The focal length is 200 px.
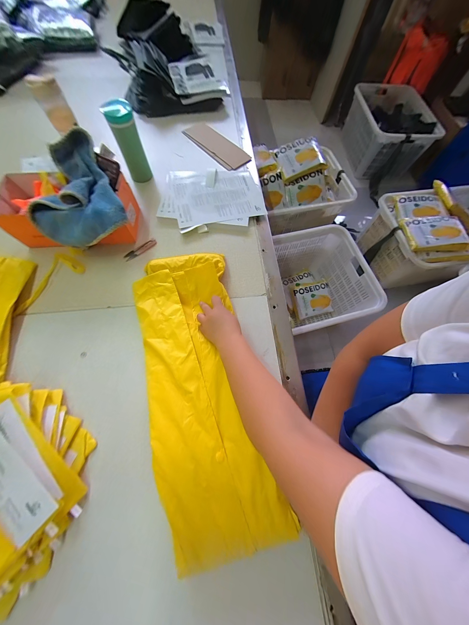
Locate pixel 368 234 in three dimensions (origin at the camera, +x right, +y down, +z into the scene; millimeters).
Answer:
(1125, -656, 1681)

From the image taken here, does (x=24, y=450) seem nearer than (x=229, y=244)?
Yes

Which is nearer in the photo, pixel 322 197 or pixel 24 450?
pixel 24 450

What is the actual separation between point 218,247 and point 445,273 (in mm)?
1699

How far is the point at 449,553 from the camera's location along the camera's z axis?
11.6cm

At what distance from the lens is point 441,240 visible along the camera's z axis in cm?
128.4

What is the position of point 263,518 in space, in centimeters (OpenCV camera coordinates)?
(4.8, 33.3, 32.2)

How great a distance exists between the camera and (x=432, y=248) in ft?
4.189

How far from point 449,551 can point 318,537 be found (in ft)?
0.279

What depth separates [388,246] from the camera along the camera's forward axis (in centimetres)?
152.5

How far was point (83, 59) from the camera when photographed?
3.234 feet

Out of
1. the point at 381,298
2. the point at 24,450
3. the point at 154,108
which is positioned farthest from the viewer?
the point at 381,298

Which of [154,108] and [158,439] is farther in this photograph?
[154,108]

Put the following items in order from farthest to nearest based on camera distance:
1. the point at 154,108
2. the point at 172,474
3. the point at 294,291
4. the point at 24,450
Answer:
the point at 294,291
the point at 154,108
the point at 24,450
the point at 172,474

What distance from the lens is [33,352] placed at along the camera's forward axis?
18.44 inches

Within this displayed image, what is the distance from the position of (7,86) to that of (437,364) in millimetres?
1701

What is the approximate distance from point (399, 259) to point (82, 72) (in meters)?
2.189

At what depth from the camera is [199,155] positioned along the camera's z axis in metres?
0.769

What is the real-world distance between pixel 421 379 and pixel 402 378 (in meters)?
0.017

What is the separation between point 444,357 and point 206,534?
1.348 ft

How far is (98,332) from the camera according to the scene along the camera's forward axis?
1.637 ft

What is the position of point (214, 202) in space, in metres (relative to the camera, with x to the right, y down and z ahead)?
(-0.065, -0.360, 0.655)

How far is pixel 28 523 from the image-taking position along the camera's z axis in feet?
1.054
